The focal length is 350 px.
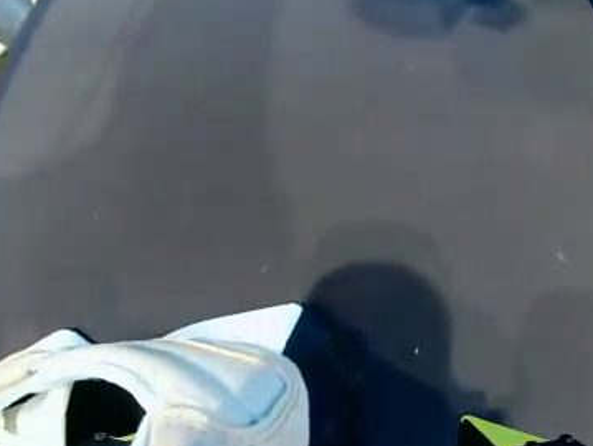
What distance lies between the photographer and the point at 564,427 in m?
0.115

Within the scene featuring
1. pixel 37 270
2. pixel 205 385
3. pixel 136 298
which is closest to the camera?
pixel 205 385

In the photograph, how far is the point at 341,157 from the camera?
0.170 m

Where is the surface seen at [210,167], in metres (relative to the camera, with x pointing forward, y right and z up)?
(0.185, -0.046, 0.031)

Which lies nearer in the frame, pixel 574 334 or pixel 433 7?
pixel 574 334

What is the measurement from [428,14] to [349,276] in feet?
0.565

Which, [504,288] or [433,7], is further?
[433,7]

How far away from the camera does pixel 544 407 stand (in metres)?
0.121

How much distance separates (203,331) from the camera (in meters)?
0.154

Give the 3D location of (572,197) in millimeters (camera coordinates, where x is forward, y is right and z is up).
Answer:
(141, 141, 22)

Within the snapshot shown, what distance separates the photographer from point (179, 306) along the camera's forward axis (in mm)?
172

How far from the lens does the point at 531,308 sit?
135 millimetres

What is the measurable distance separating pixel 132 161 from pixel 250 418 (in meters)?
0.179

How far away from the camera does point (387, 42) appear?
0.181 metres

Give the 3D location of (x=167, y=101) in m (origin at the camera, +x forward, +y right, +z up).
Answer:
(0.204, -0.082, 0.080)

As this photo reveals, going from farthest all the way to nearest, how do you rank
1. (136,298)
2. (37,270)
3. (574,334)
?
(37,270)
(136,298)
(574,334)

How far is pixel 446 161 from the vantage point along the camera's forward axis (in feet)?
0.521

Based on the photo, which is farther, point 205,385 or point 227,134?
point 227,134

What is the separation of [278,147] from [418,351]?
0.398 ft

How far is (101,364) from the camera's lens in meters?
0.084

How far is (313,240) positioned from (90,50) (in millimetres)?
272

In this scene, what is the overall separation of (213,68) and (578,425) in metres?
0.294
